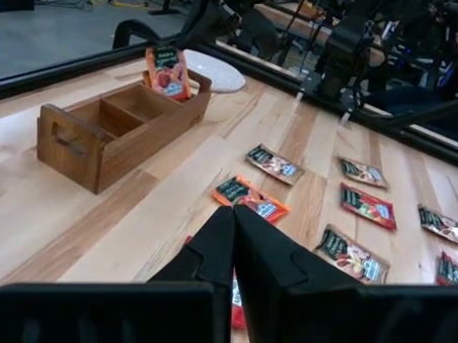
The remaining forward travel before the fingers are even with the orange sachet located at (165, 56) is 36 cm.
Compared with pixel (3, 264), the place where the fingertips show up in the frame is higher.
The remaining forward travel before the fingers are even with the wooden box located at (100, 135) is 18 cm.
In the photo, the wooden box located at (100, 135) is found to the left of the gripper.
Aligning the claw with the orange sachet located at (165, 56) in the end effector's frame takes 6 cm to the left and 4 cm up.
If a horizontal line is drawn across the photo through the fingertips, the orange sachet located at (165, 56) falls above it.
